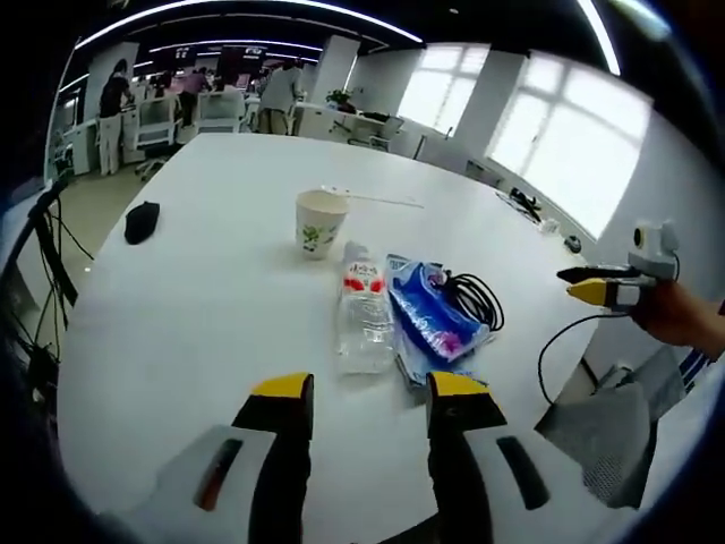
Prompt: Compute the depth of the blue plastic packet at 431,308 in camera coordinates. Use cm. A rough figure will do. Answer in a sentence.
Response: Measured from the camera, the blue plastic packet at 431,308 is 29 cm away.

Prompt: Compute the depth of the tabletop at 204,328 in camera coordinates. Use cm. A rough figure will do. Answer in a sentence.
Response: Measured from the camera, the tabletop at 204,328 is 20 cm away.

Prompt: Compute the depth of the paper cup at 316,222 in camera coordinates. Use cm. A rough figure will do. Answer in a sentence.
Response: Measured from the camera, the paper cup at 316,222 is 29 cm away.

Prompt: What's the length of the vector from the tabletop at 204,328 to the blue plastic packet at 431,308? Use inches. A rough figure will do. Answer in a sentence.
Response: The 3D distance between the tabletop at 204,328 and the blue plastic packet at 431,308 comes to 11 in.

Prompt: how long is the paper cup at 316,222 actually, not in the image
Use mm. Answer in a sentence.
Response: The actual length of the paper cup at 316,222 is close to 98 mm.

